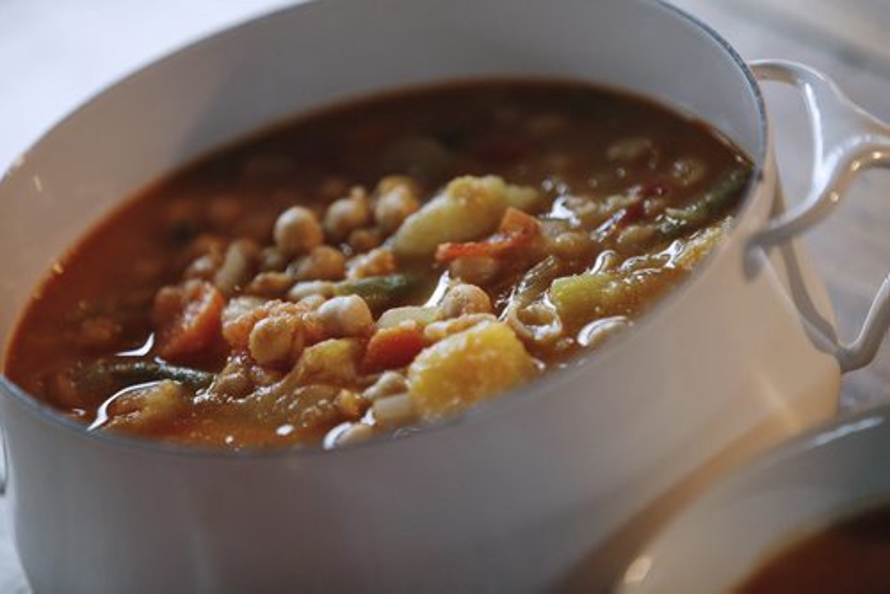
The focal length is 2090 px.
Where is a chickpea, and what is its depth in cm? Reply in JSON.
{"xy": [396, 201], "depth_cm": 49.9}
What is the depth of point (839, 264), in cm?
50.7
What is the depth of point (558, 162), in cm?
50.7
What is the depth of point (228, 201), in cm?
52.7
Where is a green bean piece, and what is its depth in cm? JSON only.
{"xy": [141, 374], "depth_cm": 46.8}
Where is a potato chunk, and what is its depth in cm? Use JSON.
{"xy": [461, 214], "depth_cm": 48.5}
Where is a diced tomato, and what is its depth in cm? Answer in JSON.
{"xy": [497, 242], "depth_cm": 47.4}
